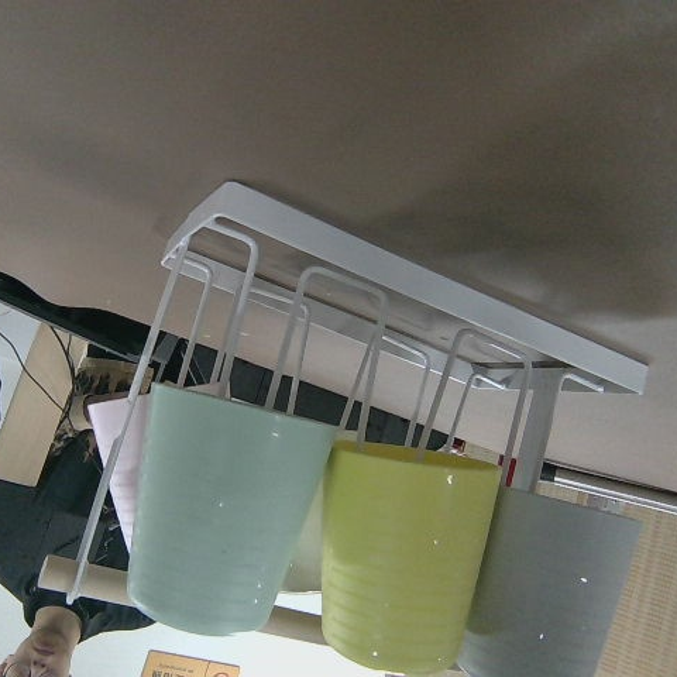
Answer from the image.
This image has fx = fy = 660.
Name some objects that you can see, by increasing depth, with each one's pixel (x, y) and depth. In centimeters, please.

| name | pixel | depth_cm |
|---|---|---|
| light green cup | [227, 487] | 23.0 |
| yellow cup | [404, 542] | 24.8 |
| gray cup | [553, 574] | 26.4 |
| white metal cup rack | [611, 358] | 31.1 |

